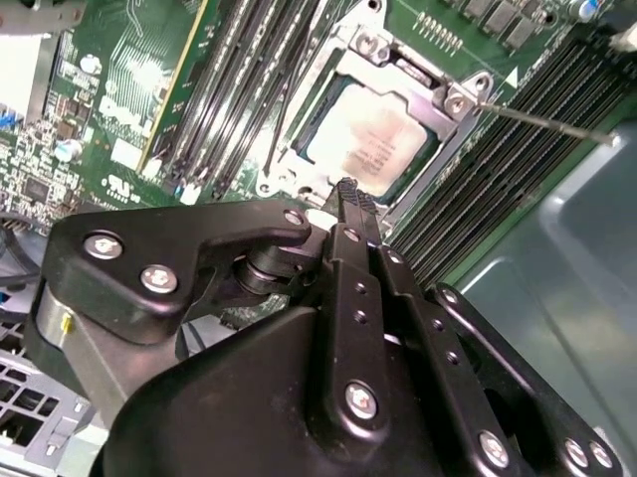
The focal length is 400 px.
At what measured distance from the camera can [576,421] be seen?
3.46 inches

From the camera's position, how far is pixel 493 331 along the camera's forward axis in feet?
0.364

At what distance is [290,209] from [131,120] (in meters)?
0.114

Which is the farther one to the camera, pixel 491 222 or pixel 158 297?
pixel 491 222

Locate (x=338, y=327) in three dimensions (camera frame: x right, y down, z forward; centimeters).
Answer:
(0.4, 1.8, 7.6)

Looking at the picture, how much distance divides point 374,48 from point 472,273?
127 mm

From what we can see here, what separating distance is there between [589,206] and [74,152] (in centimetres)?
23.9

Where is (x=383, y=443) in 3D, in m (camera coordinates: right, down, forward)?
(0.011, 0.034, 0.065)

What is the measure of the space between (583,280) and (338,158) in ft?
0.369

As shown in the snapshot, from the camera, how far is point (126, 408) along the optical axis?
0.179ft

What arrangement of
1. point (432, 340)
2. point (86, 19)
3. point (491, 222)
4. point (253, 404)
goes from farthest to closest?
1. point (491, 222)
2. point (86, 19)
3. point (432, 340)
4. point (253, 404)

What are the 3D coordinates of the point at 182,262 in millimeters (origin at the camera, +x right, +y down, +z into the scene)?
(-26, 5, 77)

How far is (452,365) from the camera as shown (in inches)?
3.19

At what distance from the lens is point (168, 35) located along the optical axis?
0.164 m

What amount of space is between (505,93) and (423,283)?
10.4 cm

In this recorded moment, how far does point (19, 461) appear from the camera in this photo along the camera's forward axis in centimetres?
19.8

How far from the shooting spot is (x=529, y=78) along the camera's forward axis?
165 mm

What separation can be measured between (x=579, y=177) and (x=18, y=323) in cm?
32.4

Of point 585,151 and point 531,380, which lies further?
point 585,151

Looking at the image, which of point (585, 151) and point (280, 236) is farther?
point (585, 151)

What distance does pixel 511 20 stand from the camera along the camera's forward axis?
0.152 m

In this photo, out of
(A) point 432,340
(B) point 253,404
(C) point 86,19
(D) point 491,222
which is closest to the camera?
(B) point 253,404

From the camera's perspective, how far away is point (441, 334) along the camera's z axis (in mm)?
90
